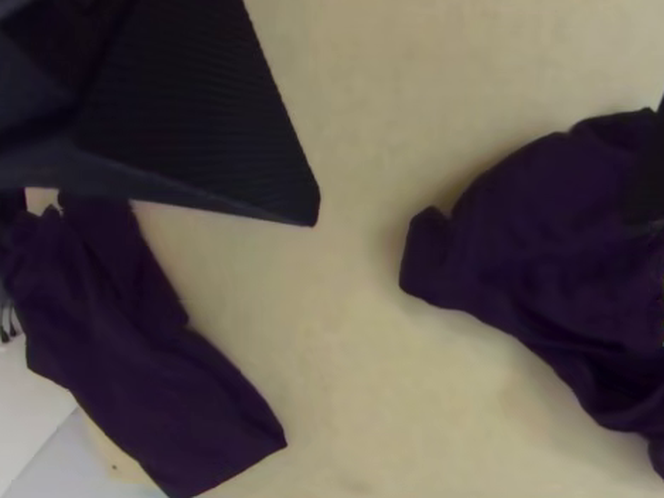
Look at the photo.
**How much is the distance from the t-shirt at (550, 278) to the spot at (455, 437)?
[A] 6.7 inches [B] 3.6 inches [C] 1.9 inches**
A

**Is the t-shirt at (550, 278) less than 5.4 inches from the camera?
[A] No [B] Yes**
A

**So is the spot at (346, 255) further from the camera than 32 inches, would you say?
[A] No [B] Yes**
A

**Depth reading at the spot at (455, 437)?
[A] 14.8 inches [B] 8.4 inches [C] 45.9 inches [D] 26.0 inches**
A

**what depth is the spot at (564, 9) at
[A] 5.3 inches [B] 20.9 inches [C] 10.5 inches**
C

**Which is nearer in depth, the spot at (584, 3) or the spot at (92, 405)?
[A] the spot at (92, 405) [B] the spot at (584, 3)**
B

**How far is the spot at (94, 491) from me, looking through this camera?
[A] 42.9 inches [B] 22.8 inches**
B

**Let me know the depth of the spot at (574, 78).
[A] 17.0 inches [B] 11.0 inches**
B

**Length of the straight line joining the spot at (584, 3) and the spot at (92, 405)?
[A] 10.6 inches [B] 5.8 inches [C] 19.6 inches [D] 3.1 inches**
C

